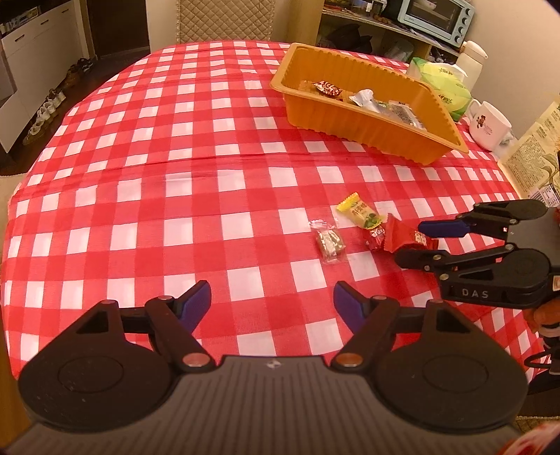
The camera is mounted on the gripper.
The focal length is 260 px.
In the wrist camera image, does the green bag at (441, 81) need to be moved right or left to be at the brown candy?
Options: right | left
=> left
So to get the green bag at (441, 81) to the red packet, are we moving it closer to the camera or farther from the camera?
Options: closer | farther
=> closer
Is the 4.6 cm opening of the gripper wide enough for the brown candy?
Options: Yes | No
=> Yes
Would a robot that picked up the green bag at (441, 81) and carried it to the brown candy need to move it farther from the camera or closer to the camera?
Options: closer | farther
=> closer
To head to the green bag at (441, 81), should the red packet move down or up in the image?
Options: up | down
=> up
